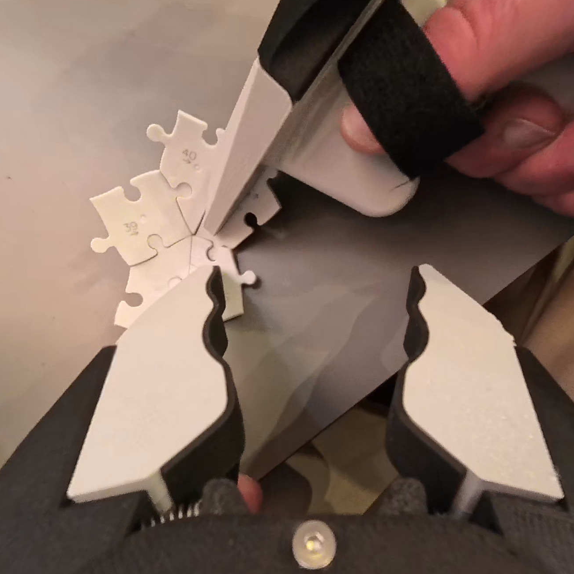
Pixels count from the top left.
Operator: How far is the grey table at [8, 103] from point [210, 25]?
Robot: 101 millimeters
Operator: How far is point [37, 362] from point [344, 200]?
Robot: 135 millimeters
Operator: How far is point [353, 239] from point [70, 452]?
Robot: 115 millimeters
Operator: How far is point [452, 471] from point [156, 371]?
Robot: 65 millimeters
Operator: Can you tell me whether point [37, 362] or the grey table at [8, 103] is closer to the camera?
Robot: point [37, 362]
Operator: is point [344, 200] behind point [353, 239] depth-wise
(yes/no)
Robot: no
